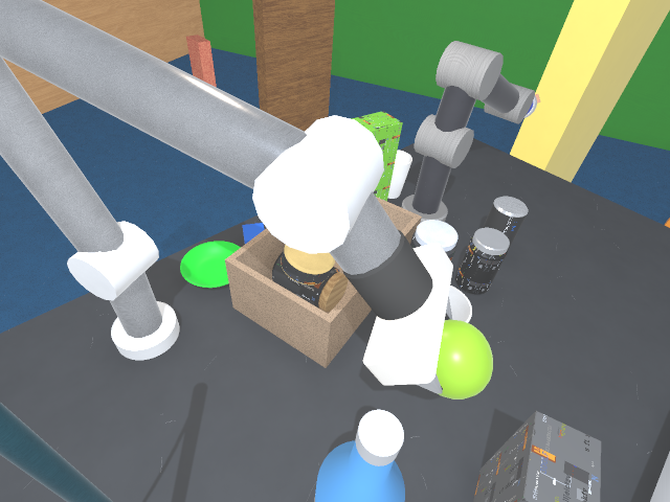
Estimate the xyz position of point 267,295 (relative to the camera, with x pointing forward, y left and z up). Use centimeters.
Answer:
(59.4, 10.3, -6.8)

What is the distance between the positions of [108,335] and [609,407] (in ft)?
2.62

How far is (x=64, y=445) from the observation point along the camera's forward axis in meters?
0.51

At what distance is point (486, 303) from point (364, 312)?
24.3cm

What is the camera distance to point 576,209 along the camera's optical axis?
986 mm

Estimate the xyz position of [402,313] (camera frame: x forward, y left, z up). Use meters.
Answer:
(0.318, -0.055, -0.051)

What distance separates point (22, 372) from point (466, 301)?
67.9cm

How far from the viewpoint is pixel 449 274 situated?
1.226 ft

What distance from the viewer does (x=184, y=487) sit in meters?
0.48

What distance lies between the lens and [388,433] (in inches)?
10.01

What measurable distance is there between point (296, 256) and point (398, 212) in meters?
0.23

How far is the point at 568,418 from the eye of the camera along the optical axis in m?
0.58

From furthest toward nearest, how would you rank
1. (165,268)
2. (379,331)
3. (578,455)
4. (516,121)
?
(516,121) → (165,268) → (578,455) → (379,331)

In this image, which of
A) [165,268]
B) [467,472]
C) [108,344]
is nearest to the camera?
[467,472]

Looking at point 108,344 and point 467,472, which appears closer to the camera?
point 467,472

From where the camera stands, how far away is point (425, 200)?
848mm

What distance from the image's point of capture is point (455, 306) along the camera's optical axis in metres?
0.65

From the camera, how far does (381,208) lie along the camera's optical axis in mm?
297

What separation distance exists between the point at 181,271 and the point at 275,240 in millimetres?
185

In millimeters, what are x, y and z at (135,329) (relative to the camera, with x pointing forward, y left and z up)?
(581, 297, -118)

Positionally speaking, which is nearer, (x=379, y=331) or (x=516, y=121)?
(x=379, y=331)

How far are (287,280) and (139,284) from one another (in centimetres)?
23.0

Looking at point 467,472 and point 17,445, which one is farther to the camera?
point 467,472
